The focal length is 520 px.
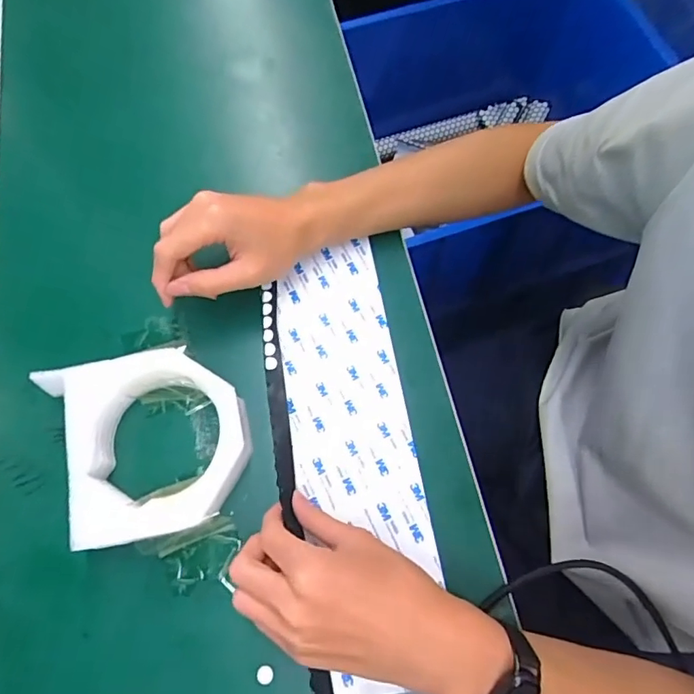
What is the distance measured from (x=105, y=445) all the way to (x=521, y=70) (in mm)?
919

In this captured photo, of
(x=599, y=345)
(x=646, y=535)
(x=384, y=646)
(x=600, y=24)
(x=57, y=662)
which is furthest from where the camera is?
(x=600, y=24)

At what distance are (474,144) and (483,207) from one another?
0.055 m

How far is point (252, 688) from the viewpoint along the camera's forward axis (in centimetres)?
33.3

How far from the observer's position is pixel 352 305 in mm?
429

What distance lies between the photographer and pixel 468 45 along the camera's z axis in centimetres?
85.6

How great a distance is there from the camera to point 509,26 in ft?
2.724

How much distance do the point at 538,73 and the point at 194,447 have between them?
0.899 metres

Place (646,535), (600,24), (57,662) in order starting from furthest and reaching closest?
(600,24) > (646,535) > (57,662)

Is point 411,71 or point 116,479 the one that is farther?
point 411,71

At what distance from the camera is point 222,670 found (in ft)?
1.110

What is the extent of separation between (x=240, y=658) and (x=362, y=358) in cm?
22.5

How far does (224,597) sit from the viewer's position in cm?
35.1

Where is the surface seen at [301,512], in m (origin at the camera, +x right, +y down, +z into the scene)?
(-0.030, 0.110, 0.343)

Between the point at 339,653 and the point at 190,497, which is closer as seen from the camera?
the point at 339,653

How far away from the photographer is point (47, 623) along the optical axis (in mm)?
343

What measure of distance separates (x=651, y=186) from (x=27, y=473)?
1.567 feet

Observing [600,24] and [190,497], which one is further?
[600,24]

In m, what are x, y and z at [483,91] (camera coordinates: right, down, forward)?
(0.252, -0.471, 0.952)

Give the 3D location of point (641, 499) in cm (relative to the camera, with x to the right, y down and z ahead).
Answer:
(23.2, 12.1, 40.8)

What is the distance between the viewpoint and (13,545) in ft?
1.199

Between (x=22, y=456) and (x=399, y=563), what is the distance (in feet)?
0.973

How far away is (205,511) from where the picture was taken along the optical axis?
340mm
